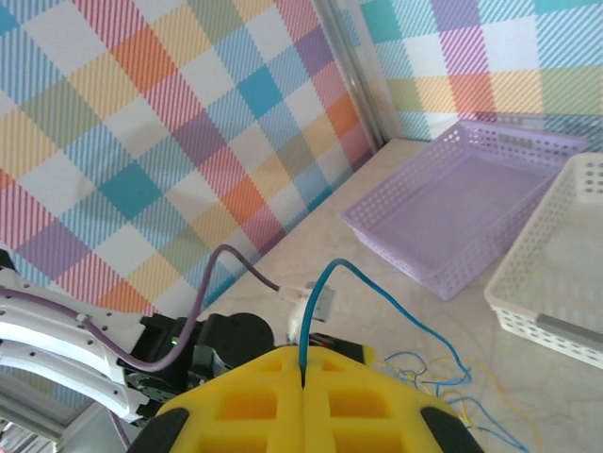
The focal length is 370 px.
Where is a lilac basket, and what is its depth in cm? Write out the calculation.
Location: (455, 207)
Edge pixels: (390, 261), (540, 131)
Apparent span = √((540 - 390)² + (261 - 131)²) = 198 px
Real span ≈ 33.8 cm
Distance from the camera = focal length · real span / apparent span = 370 · 33.8 / 198 = 63.2 cm
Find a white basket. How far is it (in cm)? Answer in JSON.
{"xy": [545, 290], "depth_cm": 50.4}
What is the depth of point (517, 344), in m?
0.473
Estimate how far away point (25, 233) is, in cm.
65.0
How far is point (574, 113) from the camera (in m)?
0.620
